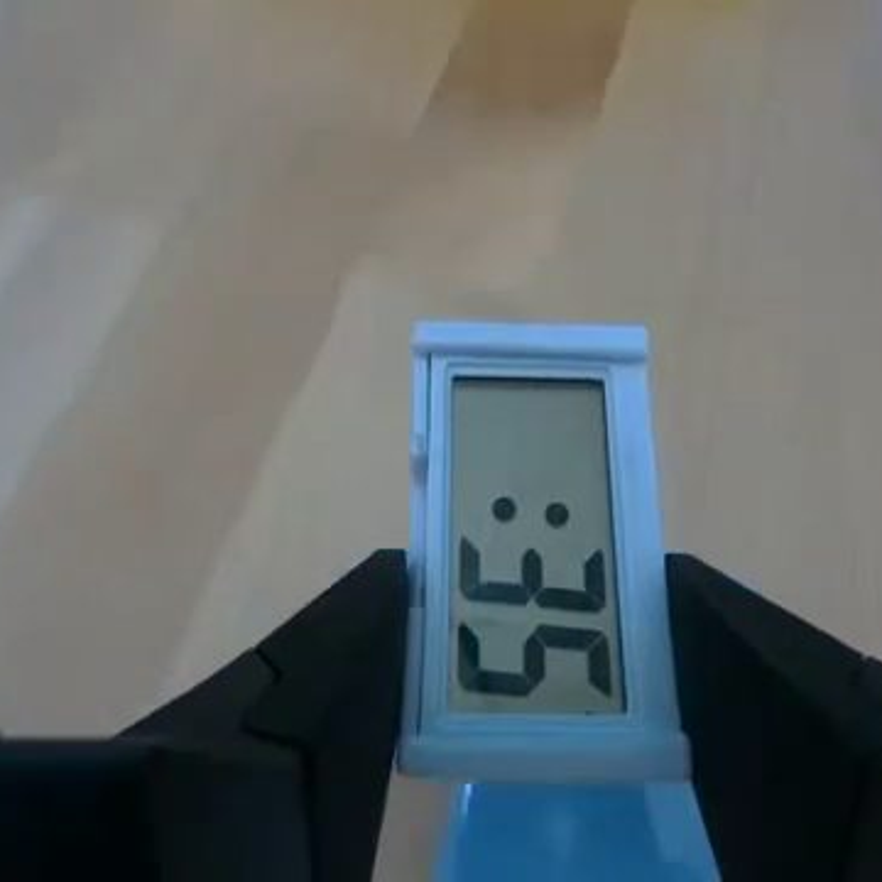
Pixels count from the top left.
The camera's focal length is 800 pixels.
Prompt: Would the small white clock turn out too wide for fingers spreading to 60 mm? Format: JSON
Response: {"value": false}

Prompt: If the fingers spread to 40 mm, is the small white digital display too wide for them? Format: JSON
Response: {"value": false}

